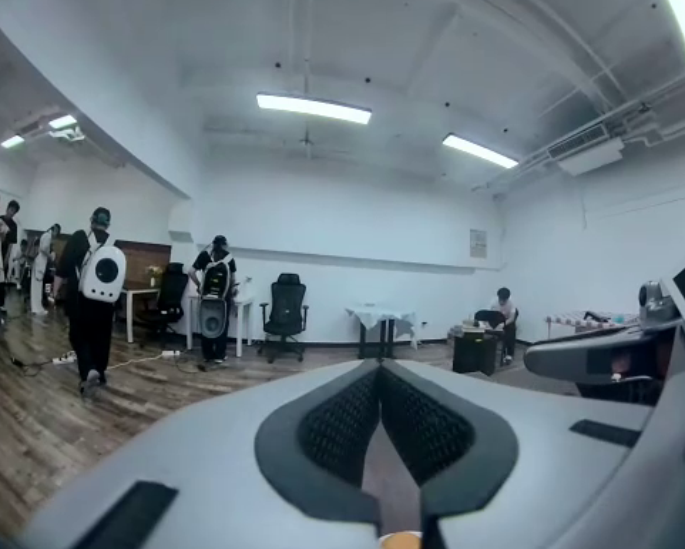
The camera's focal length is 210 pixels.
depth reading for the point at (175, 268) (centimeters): 303
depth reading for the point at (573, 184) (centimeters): 220
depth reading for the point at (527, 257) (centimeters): 323
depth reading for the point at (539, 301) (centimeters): 298
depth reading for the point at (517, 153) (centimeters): 270
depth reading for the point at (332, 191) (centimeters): 350
